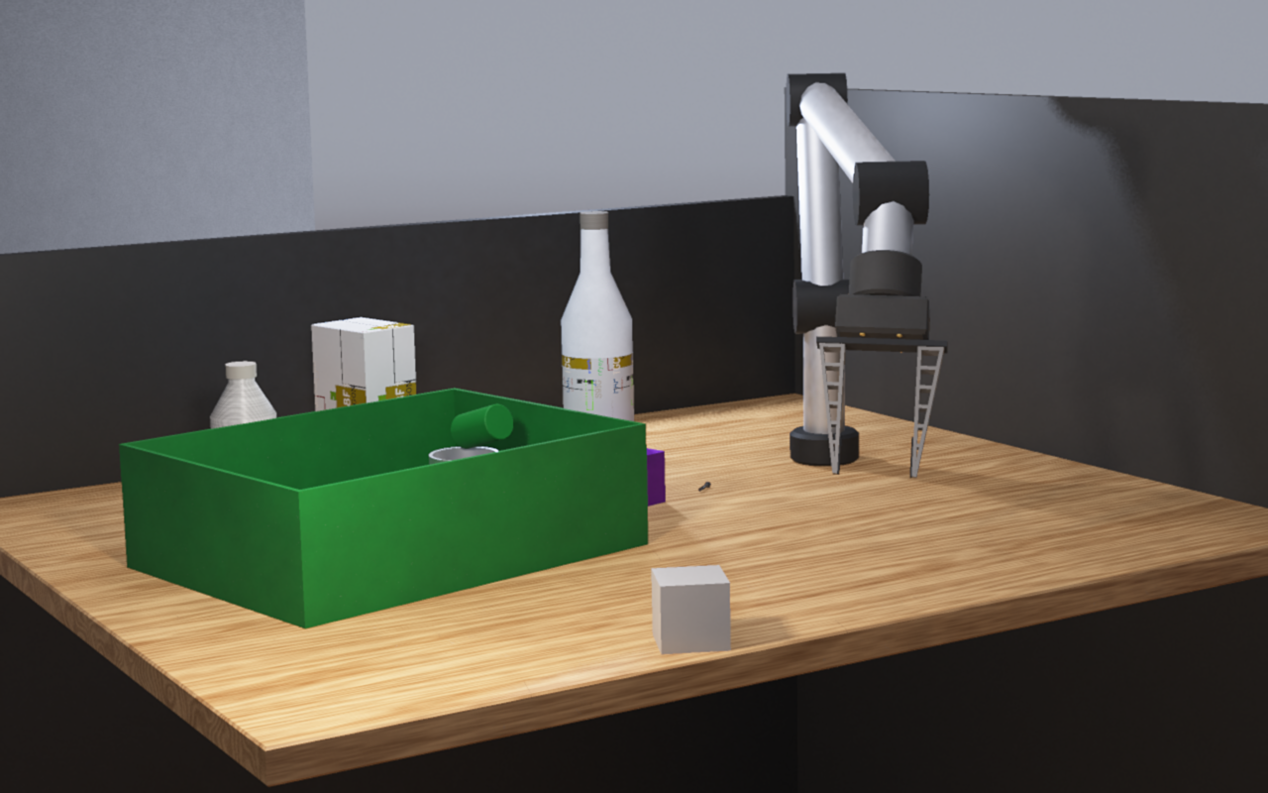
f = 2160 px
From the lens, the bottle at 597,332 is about 2.29 meters away.
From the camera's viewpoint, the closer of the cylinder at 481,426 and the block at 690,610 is the block.
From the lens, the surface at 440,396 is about 2.28 meters away.
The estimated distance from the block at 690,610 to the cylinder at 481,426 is 0.45 meters.
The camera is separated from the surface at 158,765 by 2.51 meters.
